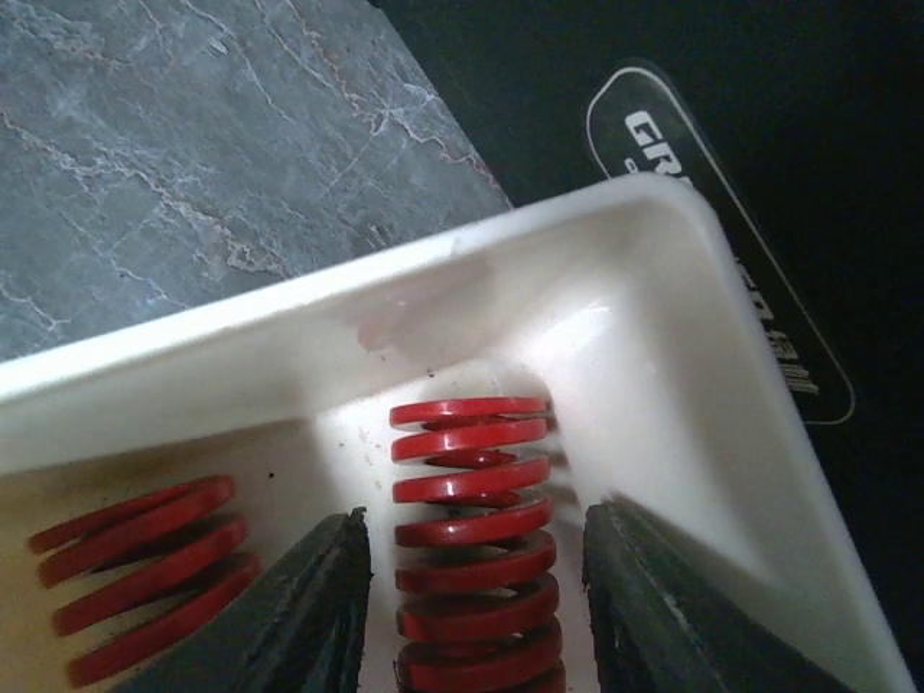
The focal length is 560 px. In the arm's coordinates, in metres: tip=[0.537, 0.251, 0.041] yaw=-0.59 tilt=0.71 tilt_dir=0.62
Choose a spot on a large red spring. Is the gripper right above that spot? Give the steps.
Large red spring: pixel (165, 523)
Going straight down, the gripper lands at: (463, 537)
Offset right in the image ≈ -0.049 m
Offset up in the image ≈ 0.002 m
Image right, in the arm's axes = (cos(yaw), sin(yaw)) = (cos(-0.59), sin(-0.59)) = (0.831, -0.556)
Image up, in the arm's axes = (-sin(yaw), cos(yaw)) = (0.556, 0.831)
Move = offset right * image right + offset up * image up = -0.049 * (0.831, -0.556) + 0.002 * (0.556, 0.831) = (-0.040, 0.029) m
Goal = tip + move = (0.537, 0.251) + (-0.040, 0.029) = (0.497, 0.280) m
Length of the move = sqrt((-0.040)^2 + 0.029^2) = 0.049 m
Lined up (within 0.02 m)? 0.049 >= 0.02, so no
